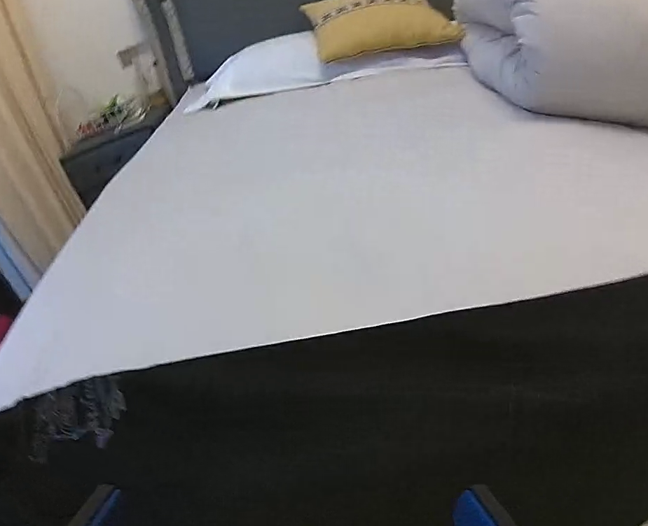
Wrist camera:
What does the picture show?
A bed with a pale sheet, a dark cover across its foot, pillows and a bundled grey duvet, beside a small dark nightstand.
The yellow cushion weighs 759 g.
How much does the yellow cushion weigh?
759 g
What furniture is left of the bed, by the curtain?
Nightstand
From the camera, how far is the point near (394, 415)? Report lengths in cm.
Estimated at 30.1 centimeters.
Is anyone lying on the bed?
No, nobody is.
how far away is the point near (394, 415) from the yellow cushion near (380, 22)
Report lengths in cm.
My estimate is 121.0 centimeters.
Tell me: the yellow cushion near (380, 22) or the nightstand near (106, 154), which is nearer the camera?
The yellow cushion is the nearer one.
